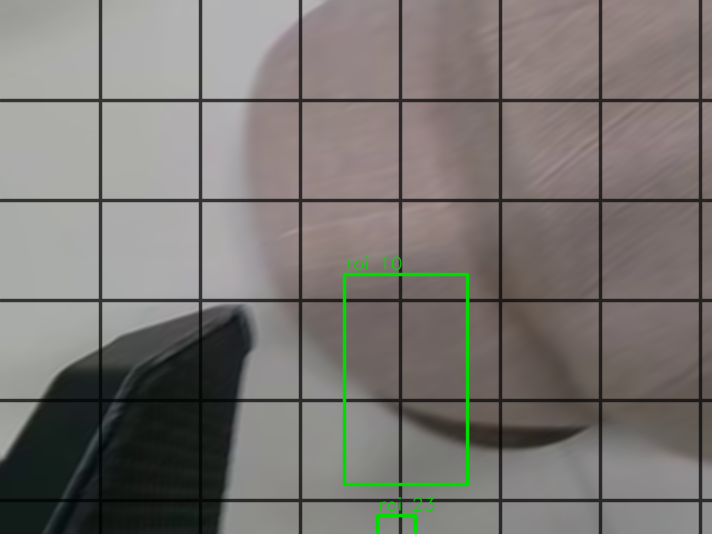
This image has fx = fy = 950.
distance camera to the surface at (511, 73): 171 mm
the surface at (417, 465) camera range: 332 mm
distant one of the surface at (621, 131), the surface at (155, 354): the surface at (621, 131)
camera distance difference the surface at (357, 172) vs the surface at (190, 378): 145 mm
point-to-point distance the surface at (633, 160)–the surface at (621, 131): 6 mm
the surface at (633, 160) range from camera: 163 mm
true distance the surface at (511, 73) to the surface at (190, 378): 105 mm
